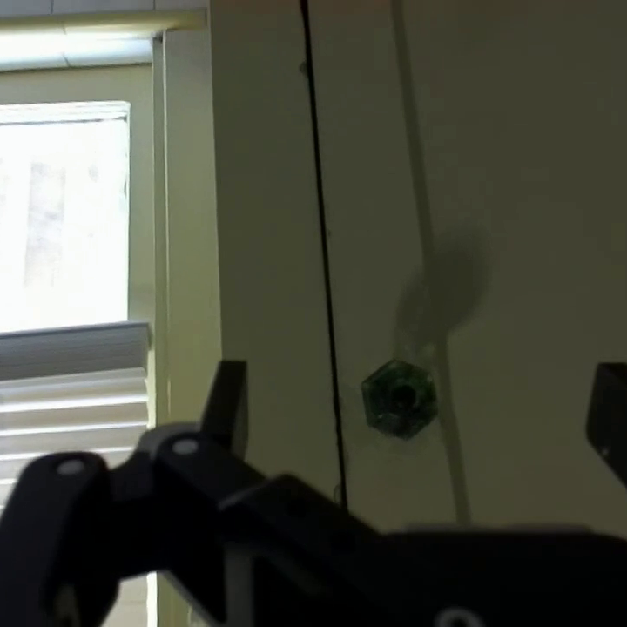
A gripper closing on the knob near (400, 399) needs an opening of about 1 inch.
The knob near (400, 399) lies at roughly 9 inches from the camera.
